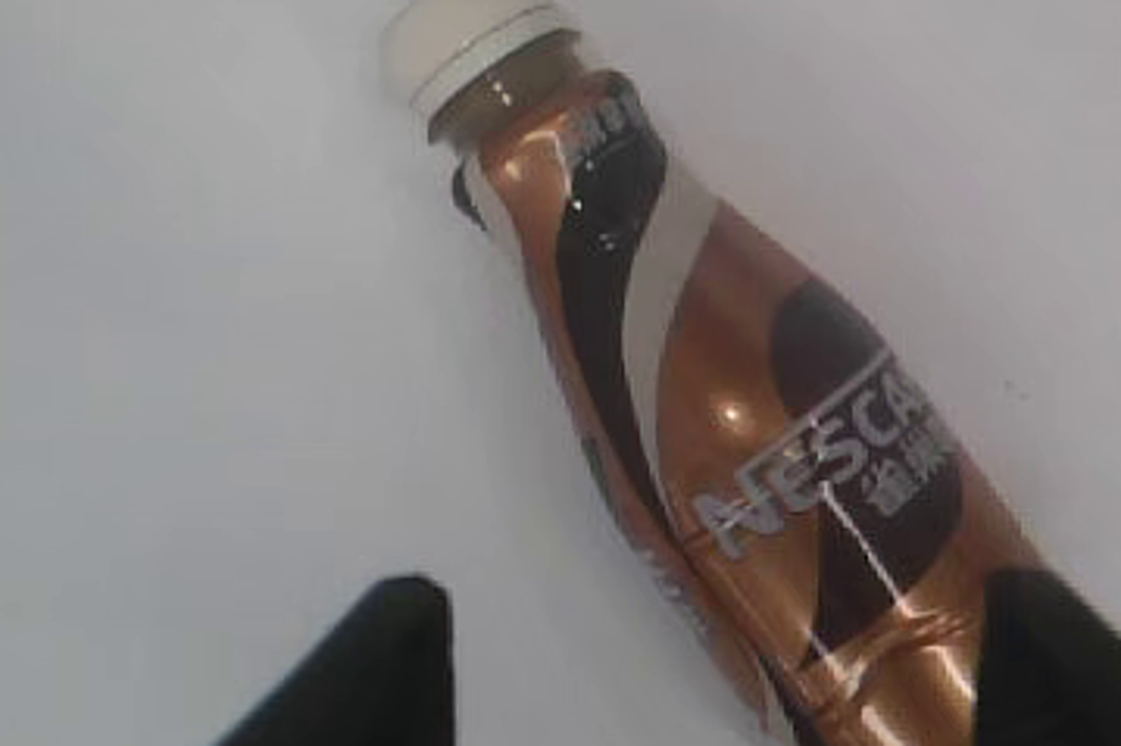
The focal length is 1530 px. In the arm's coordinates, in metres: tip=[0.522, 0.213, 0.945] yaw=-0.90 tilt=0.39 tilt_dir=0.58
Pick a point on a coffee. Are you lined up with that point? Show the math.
Coffee: at (729, 504)
Where the gripper would land: (673, 487)
Error right in the image ≈ 0.009 m
Error up in the image ≈ -0.002 m
Image right, in the arm's axes = (cos(yaw), sin(yaw)) = (cos(-0.90), sin(-0.90)) = (0.622, -0.783)
Image up, in the arm's axes = (-sin(yaw), cos(yaw)) = (0.783, 0.622)
Move = error right × image right + error up × image up = 0.009 × (0.622, -0.783) + (-0.002) × (0.783, 0.622) = (0.004, -0.008) m
Goal = tip + move = (0.522, 0.213) + (0.004, -0.008) = (0.526, 0.205) m
Length of the move = √(0.004² + (-0.008)²) = 0.009 m
Lined up (within 0.02 m)? 0.009 < 0.02, so yes
